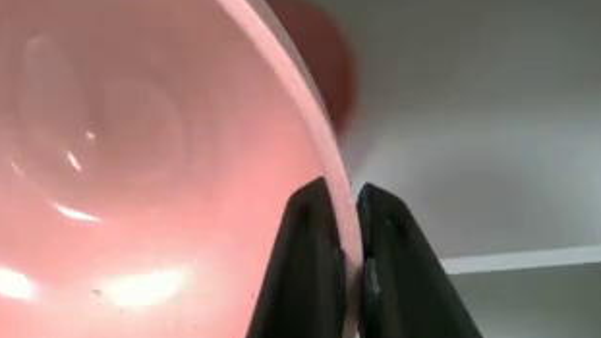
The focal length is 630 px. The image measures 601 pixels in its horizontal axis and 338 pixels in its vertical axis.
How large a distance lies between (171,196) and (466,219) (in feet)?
0.507

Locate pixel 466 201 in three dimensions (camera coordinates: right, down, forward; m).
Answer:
(0.074, 0.015, 0.279)

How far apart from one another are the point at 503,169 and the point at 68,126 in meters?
0.191

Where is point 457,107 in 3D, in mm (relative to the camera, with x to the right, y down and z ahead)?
(74, -29, 300)

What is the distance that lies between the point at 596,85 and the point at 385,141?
97 millimetres

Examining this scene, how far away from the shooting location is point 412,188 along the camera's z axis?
0.289 m

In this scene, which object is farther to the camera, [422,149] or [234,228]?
[422,149]

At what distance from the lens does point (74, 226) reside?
0.565 feet

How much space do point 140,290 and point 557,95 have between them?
209 millimetres

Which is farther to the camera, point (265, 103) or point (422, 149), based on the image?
point (422, 149)

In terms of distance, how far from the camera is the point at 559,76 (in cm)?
29.2

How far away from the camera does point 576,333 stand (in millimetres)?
483

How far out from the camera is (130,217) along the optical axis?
170mm

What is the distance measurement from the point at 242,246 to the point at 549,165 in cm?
17.2

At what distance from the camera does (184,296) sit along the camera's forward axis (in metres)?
0.167

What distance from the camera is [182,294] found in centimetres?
16.7

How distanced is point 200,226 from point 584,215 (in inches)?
6.86

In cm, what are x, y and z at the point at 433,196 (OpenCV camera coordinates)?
(6.0, 1.3, 28.4)

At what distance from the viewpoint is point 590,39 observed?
295 millimetres

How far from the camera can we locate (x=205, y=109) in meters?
0.147
